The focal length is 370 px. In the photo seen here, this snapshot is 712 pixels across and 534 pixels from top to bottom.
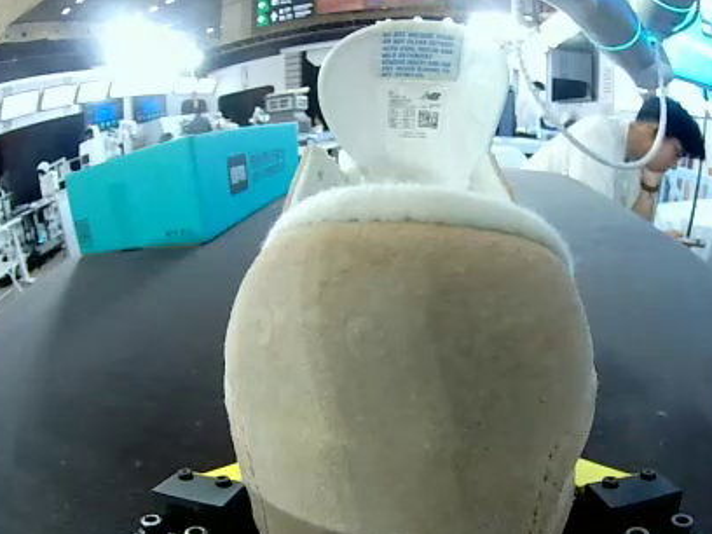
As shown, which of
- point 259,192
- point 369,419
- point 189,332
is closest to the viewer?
point 369,419

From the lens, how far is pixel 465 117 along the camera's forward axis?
0.123m

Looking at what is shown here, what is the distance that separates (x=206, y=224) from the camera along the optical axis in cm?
45.1

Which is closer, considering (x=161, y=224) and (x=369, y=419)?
(x=369, y=419)

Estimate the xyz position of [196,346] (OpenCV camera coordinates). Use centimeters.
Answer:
(-11.3, 5.1, 23.6)

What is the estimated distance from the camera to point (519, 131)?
3.351 meters

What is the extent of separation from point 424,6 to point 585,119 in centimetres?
549.7

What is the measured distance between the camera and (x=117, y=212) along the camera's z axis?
0.462 meters

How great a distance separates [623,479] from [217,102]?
22.588ft

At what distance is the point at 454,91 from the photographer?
0.120 m

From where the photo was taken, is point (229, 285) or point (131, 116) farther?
point (131, 116)

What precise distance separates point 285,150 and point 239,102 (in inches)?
229.11

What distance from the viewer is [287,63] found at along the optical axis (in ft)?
18.816

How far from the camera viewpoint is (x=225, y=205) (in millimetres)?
493

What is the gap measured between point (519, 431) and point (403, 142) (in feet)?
0.361

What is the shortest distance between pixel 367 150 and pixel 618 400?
0.174 metres

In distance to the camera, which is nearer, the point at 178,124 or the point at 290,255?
the point at 290,255

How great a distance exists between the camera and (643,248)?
35.1cm

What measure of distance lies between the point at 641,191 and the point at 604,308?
1.081 meters

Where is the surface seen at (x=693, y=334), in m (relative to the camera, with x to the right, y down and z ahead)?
(0.250, 0.042, 0.187)

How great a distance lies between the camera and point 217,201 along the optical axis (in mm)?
472

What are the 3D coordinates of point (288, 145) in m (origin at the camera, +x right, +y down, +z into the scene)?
(-0.137, -0.238, 0.693)

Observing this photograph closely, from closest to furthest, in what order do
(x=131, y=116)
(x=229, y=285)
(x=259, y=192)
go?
(x=229, y=285)
(x=259, y=192)
(x=131, y=116)
